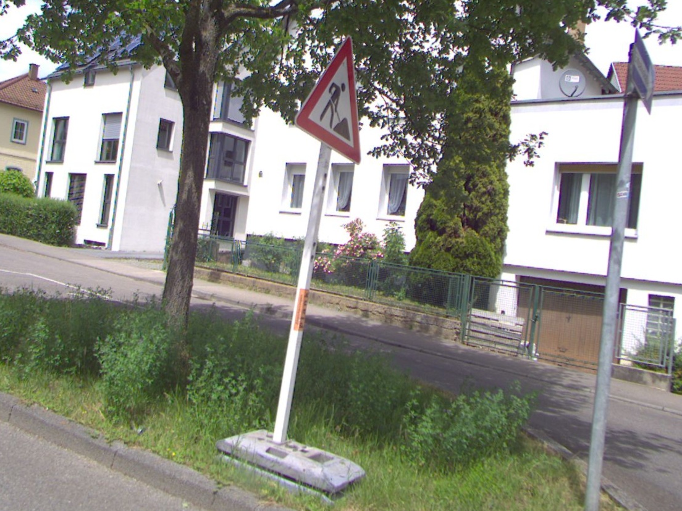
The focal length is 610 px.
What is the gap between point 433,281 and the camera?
48.1 ft

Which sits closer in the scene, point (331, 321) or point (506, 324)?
point (331, 321)

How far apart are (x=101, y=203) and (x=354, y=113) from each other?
2588 centimetres

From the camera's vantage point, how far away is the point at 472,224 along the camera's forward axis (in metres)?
14.5

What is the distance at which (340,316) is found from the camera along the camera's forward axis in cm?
1429

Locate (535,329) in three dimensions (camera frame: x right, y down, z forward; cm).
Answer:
(387, 143, 1260)

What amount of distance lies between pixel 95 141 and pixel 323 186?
47.1 ft

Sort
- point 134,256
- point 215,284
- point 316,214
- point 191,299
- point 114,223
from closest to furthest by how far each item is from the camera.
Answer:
point 191,299 < point 215,284 < point 316,214 < point 134,256 < point 114,223

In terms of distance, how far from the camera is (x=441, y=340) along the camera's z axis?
13214 millimetres

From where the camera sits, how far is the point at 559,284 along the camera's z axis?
49.2ft

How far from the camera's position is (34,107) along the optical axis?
38.1 meters

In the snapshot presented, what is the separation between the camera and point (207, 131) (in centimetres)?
645

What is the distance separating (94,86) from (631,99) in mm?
29109

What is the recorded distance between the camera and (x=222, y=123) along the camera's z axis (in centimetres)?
2892

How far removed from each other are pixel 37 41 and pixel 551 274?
12.0 meters

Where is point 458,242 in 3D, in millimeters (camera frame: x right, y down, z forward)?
(2695, -301, 14356)

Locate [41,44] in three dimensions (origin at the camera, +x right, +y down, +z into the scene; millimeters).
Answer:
(-3584, -2431, 6978)

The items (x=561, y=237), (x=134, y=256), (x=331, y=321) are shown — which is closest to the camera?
(x=331, y=321)

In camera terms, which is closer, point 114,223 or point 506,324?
point 506,324

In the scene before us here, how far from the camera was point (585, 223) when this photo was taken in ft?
48.0

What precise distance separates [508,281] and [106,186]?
772 inches

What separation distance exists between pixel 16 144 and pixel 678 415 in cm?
3918
